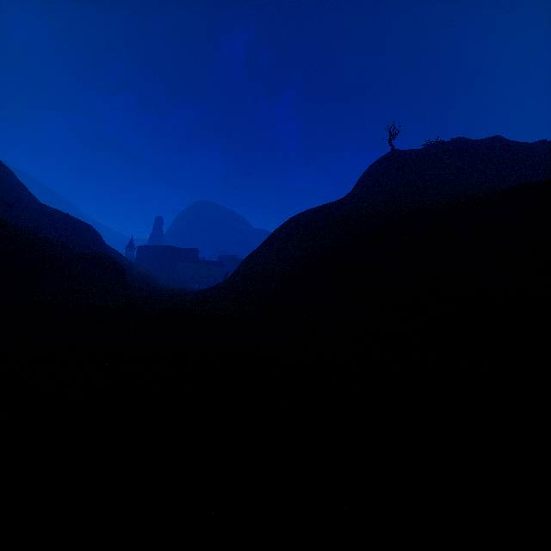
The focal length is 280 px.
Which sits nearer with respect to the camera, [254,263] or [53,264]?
[53,264]

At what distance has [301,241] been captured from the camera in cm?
2495

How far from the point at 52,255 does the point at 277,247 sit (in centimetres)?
1817

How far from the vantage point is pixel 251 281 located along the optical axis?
2447 centimetres

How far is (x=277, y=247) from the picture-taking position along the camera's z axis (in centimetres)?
2786

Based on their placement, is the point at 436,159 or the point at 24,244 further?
the point at 436,159

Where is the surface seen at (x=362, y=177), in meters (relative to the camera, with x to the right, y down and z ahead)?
(11.33, -12.79, 36.06)

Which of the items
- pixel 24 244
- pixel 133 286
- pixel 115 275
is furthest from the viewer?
pixel 133 286

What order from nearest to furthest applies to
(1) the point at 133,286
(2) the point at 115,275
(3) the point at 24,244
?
(3) the point at 24,244, (2) the point at 115,275, (1) the point at 133,286

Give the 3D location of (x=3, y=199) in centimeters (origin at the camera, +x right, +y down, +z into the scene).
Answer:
(-3524, -985, 3562)

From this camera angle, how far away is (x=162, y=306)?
1695 cm

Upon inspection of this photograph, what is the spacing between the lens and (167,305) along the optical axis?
17828 mm

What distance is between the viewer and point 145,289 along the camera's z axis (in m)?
29.7

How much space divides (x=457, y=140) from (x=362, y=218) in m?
22.4

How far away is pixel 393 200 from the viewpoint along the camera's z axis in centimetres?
2461

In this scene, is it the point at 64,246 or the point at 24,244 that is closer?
the point at 24,244

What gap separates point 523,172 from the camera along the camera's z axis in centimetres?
2681

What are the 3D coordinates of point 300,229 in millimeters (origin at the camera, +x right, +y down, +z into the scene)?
(2495, -4684, 28016)

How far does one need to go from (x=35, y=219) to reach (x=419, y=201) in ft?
153

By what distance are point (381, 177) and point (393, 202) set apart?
1243 centimetres

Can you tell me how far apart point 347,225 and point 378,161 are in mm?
20321

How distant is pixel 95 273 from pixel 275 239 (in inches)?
674

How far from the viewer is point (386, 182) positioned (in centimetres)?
3222
